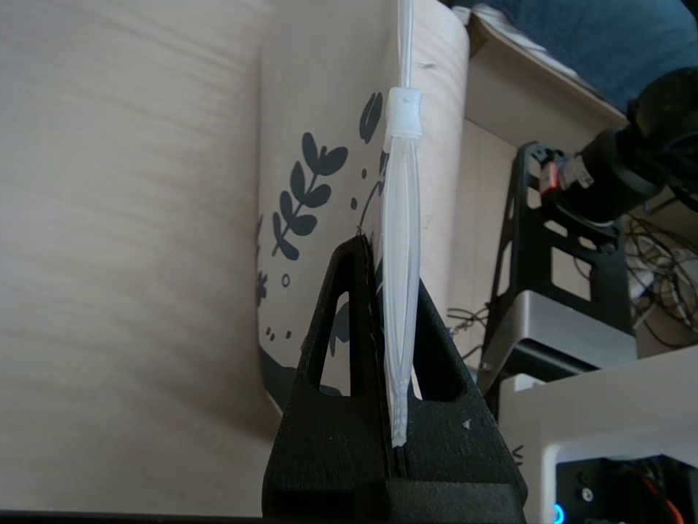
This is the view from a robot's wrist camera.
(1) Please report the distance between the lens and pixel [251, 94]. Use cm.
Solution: 20.6
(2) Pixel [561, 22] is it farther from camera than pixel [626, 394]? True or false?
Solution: True
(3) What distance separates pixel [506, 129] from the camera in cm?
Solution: 154.9
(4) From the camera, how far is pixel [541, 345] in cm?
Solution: 43.1
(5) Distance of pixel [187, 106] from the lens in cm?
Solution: 18.8
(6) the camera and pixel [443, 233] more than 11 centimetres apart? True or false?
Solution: True
